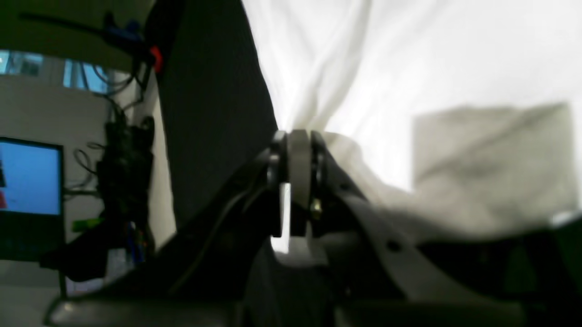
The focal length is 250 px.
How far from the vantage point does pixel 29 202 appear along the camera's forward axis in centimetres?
74.5

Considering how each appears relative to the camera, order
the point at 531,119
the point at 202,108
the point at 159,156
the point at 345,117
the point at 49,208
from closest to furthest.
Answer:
1. the point at 531,119
2. the point at 345,117
3. the point at 202,108
4. the point at 159,156
5. the point at 49,208

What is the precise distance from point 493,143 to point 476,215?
26 mm

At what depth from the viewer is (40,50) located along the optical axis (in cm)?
53.4

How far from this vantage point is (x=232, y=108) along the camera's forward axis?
0.795 ft

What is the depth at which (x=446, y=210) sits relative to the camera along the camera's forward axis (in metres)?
0.094

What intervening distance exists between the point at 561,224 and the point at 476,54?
6.2 cm

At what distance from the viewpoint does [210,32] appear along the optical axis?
0.944 feet

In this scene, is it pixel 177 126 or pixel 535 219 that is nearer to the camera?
pixel 535 219

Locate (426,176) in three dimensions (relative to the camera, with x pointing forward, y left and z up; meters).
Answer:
(0.098, -0.052, -0.004)

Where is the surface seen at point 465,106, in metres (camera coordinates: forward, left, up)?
(0.088, -0.061, 0.021)

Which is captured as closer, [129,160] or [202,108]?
[202,108]

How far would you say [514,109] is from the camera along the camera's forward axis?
0.265 ft

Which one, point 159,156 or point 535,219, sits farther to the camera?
point 159,156

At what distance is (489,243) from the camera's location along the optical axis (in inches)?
3.44

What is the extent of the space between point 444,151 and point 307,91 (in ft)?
0.247

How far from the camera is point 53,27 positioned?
0.501 m

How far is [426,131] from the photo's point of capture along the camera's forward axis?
0.317 feet

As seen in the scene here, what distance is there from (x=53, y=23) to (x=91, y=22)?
0.223 feet

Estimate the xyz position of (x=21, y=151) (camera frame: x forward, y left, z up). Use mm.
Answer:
(640, 727, 40)

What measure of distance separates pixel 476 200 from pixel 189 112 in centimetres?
33.6

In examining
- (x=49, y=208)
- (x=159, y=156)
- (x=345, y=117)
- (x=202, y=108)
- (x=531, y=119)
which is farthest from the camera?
(x=49, y=208)

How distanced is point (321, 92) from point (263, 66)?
0.077 m
